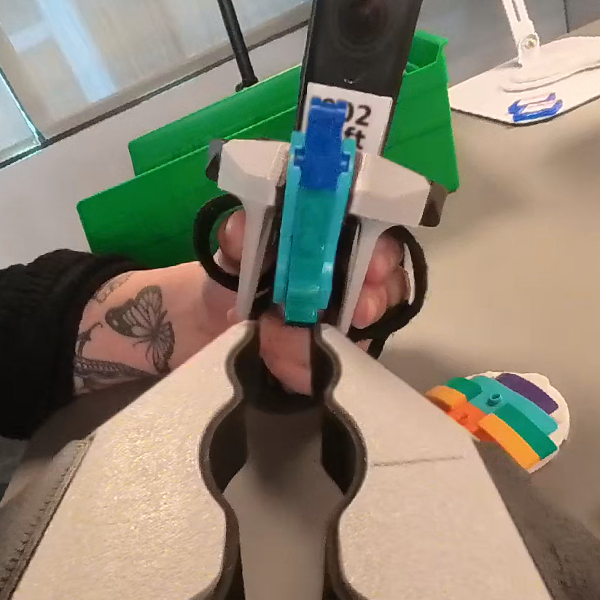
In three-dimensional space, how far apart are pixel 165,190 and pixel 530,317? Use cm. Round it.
27
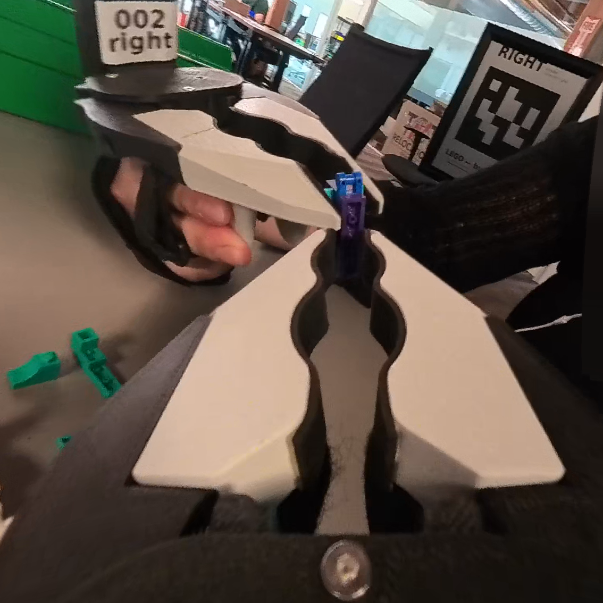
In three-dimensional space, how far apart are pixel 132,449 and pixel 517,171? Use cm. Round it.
40
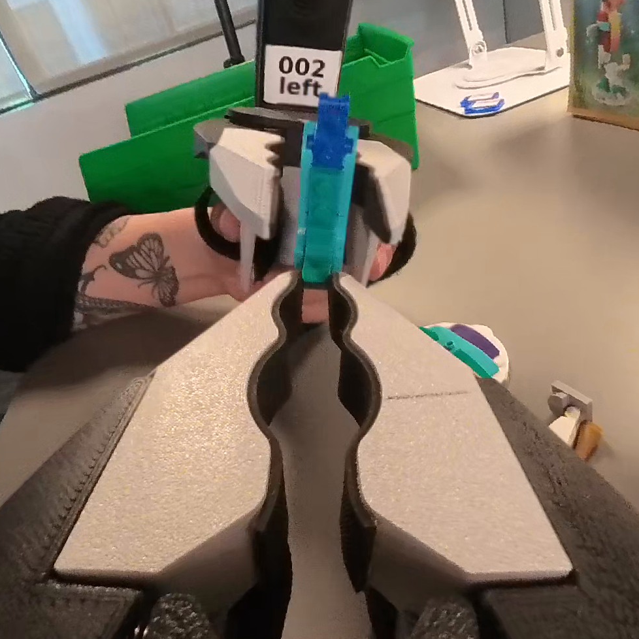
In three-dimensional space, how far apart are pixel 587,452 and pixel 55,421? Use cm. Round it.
28
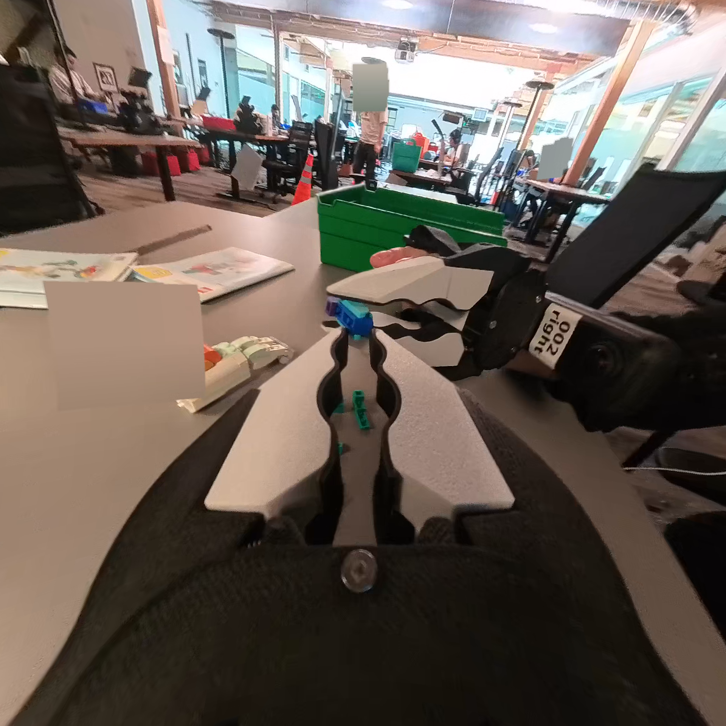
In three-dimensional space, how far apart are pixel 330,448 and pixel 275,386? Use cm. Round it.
3
